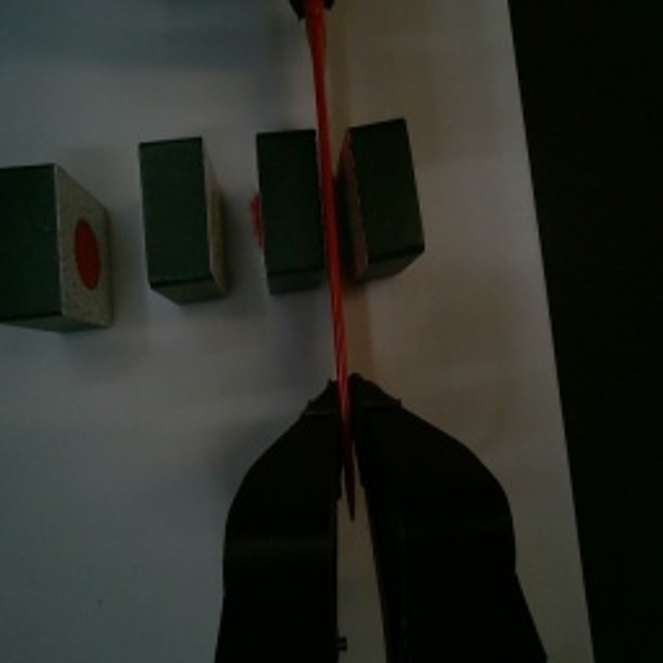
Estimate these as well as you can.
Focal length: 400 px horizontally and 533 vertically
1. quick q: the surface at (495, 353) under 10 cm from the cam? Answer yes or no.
no
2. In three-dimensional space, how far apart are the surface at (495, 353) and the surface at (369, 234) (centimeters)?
7
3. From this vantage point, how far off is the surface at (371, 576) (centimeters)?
15
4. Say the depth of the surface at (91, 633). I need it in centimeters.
14
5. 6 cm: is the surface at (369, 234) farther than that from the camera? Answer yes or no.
yes
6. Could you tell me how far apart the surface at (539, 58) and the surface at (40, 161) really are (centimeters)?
20
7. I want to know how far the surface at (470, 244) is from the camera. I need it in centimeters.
16
